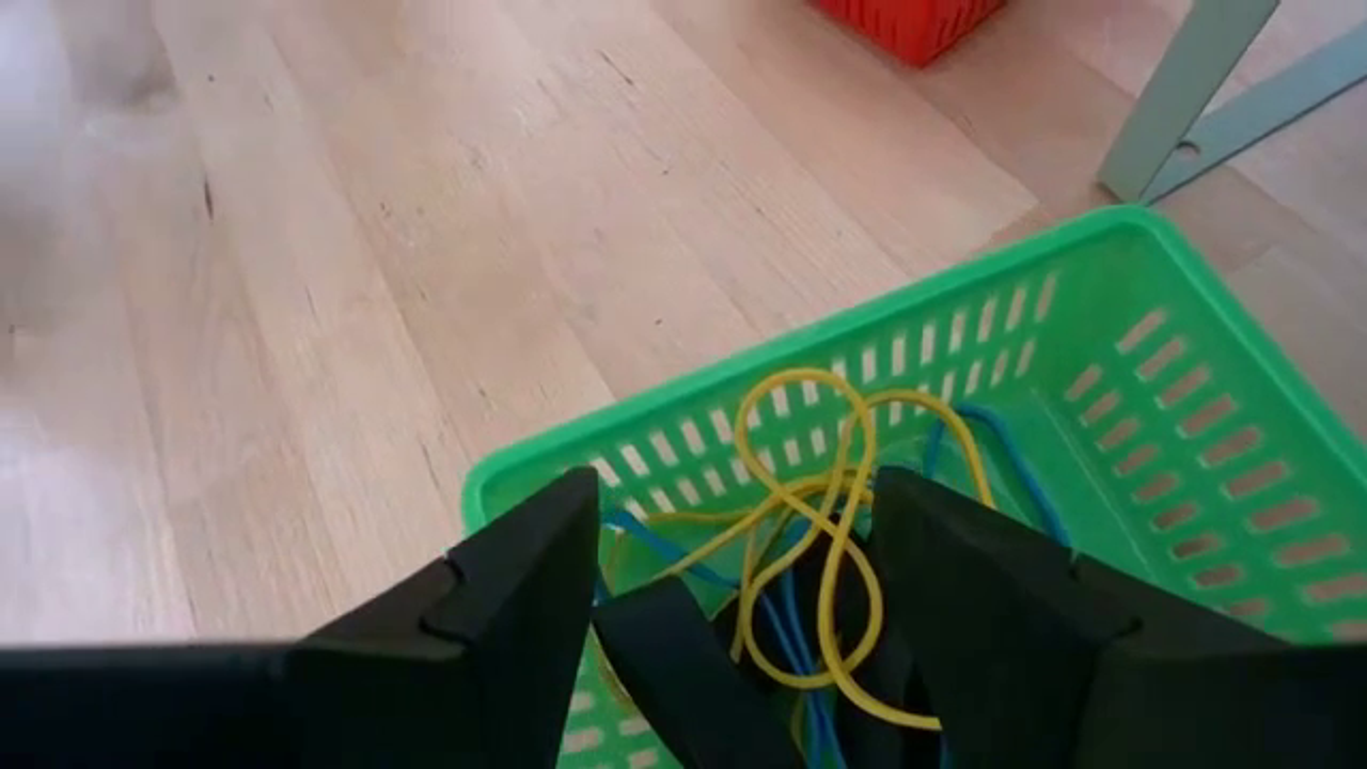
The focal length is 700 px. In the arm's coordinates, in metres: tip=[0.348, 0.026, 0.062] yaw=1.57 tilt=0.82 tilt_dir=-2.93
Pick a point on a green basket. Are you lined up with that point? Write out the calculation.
Green basket: at (1083, 332)
Spot straight below the gripper: (780, 564)
Gap right in the picture ≈ 0.073 m
Gap up in the picture ≈ 0.048 m
Picture right, in the arm's axes = (cos(yaw), sin(yaw)) = (cos(1.57), sin(1.57)) = (0.001, 1.000)
Picture up, in the arm's axes = (-sin(yaw), cos(yaw)) = (-1.000, 0.001)
Move = gap right · picture right + gap up · picture up = 0.073 · (0.001, 1.000) + 0.048 · (-1.000, 0.001) = (-0.048, 0.073) m
New position = tip + move = (0.348, 0.026) + (-0.048, 0.073) = (0.300, 0.099) m
Distance to move = √((-0.048)² + 0.073²) = 0.087 m
Lined up (within 0.02 m)? 0.087 ≥ 0.02, so no
